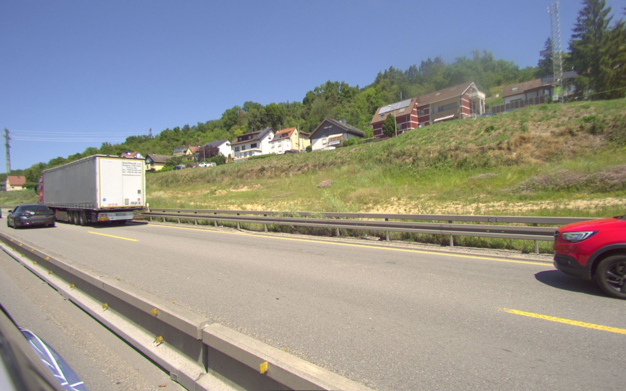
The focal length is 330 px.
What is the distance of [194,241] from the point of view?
1190 cm

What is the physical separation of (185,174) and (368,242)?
76.4m

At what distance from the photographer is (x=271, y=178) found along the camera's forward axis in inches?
2338

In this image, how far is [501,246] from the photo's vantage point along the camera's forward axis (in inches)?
333

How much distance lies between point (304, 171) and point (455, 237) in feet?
151

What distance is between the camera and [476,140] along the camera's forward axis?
99.2 ft

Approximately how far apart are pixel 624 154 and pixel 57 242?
3332cm

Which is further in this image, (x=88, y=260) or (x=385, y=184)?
(x=385, y=184)

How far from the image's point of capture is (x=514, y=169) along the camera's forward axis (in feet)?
74.5

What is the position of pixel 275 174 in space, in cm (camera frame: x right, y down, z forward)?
(-605, -354, 6036)

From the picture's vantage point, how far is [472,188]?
19.9 meters

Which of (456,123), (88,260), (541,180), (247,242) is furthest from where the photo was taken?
(456,123)

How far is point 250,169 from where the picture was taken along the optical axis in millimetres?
66045

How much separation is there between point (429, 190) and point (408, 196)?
6.39ft

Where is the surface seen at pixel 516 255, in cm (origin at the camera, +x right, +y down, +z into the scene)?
(473, 134, 737)

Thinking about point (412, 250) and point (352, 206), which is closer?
point (412, 250)

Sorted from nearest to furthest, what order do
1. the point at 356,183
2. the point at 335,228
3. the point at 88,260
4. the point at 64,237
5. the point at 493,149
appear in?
the point at 88,260
the point at 335,228
the point at 64,237
the point at 493,149
the point at 356,183

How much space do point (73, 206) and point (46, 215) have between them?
9.57ft

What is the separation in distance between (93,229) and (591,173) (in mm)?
26071

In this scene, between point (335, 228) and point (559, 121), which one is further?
point (559, 121)

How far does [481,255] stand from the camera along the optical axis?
306 inches

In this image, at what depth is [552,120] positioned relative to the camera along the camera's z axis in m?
28.3

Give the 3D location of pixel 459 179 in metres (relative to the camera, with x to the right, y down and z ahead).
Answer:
(11.22, -1.06, 24.15)
